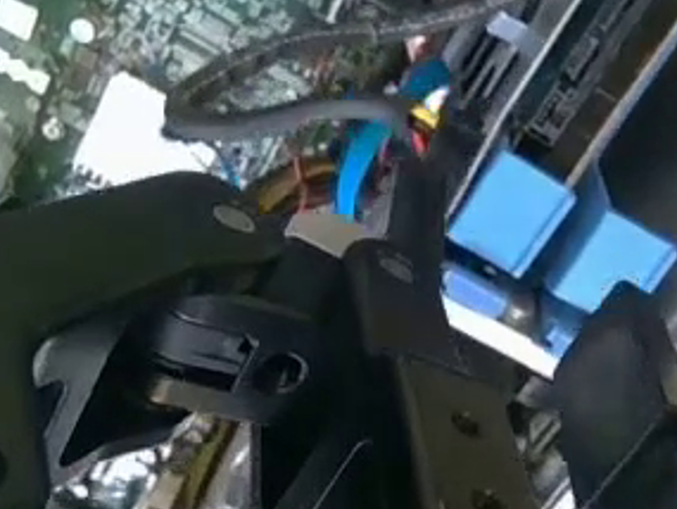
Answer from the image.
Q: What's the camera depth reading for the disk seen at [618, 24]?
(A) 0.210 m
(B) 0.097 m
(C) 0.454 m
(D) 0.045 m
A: A
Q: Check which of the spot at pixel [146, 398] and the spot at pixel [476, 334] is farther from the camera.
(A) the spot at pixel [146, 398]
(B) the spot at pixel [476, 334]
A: B
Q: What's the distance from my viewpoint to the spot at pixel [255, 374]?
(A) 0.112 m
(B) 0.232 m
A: A
